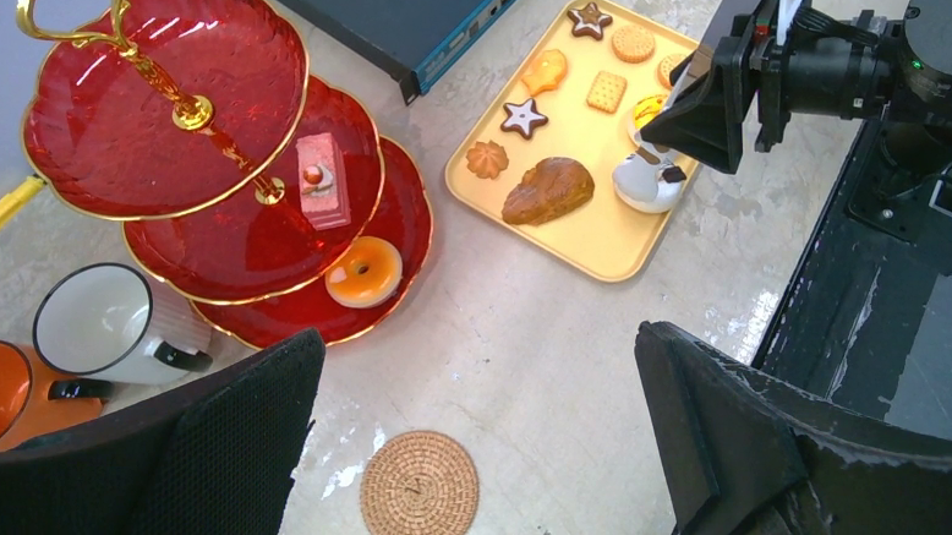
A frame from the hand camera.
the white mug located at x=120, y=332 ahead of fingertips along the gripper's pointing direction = 14.8 centimeters
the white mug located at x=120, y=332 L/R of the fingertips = Left
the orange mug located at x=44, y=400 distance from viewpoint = 39.9 centimeters
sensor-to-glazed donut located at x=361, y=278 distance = 47.0 centimeters
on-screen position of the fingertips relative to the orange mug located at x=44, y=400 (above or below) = Above
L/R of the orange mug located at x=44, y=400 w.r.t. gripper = Left
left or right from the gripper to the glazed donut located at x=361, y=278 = Left
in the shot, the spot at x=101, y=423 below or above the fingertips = Below
